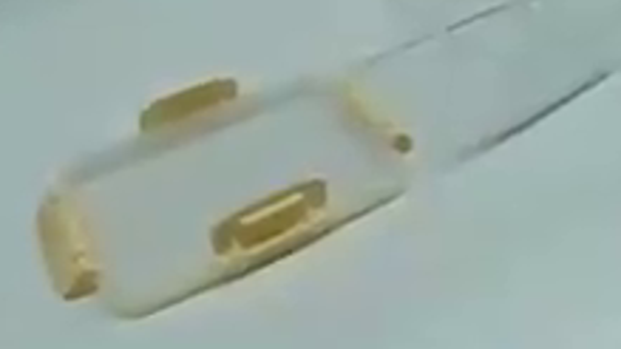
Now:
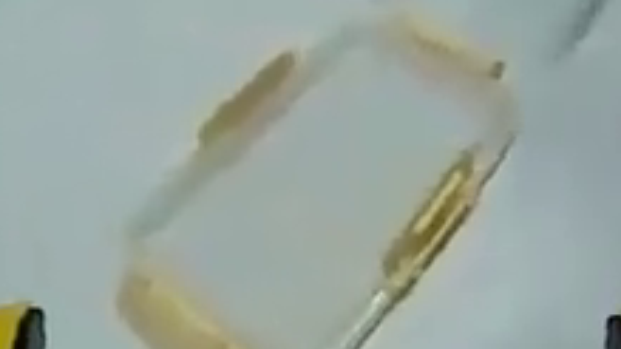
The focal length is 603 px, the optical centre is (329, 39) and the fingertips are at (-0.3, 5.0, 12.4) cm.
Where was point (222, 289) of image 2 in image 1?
[108, 228]
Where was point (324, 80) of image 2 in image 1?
[265, 115]
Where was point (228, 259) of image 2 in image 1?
[123, 211]
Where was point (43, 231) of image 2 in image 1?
[9, 157]
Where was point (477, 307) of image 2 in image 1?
[286, 307]
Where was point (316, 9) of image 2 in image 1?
[286, 58]
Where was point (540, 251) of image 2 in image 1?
[362, 285]
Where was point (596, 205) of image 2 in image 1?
[434, 269]
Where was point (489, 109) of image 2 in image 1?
[381, 170]
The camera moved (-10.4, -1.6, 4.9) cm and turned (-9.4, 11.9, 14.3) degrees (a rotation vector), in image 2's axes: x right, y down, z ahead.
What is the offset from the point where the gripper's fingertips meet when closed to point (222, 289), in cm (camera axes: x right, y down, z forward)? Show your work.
Match in image 1: (108, 228)
Lens distortion: large, but it mostly cancels out here
With the camera's turn undone = (108, 228) rotated by (9.4, -11.9, -14.3) degrees = (14, 203)
Disparity in x = 14 − 222 = -208 px
Pixels from centre = 14 − 329 = -315 px
Depth = (focal length × move right − pixels from centre × move ahead) ÷ disparity = (603 × (-10.4) − (-315) × 4.9) ÷ (-208) = (-6271.2 − (-1543.5)) ÷ (-208) = -4727.7 ÷ (-208) = 22.7 cm
Right of the camera ≈ -4.4 cm
Down from the camera ≈ 10.1 cm
From the fingertips = (right, down, depth) − fingertips = (-4.4, 10.1, 22.7) − (-0.3, 5.0, 12.4) = (-4.1, 5.1, 10.3) cm
If I closed now, would that point be between the fingertips? no
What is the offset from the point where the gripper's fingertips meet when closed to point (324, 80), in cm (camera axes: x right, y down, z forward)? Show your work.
Match in image 1: (265, 115)
Lens distortion: small
With the camera's turn undone = (265, 115) rotated by (9.4, -11.9, -14.3) degrees = (145, 47)
Disparity in x = 145 − 324 = -179 px
Pixels from centre = 145 − 329 = -184 px
Depth = (focal length × move right − pixels from centre × move ahead) ÷ disparity = (603 × (-10.4) − (-184) × 4.9) ÷ (-179) = (-6271.2 − (-901.6)) ÷ (-179) = -5369.6 ÷ (-179) = 30.0 cm
Right of the camera = (x − centre x) × depth ÷ focal length = (324 − 329) × 30.0 ÷ 603 = -0.2 cm
Down from the camera = (y − centre y) × depth ÷ focal length = (80 − 39) × 30.0 ÷ 603 = 2.0 cm
From the fingertips = (right, down, depth) − fingertips = (-0.2, 2.0, 30.0) − (-0.3, 5.0, 12.4) = (0.1, -3.0, 17.6) cm
If I closed now, would that point be between the fingertips? no
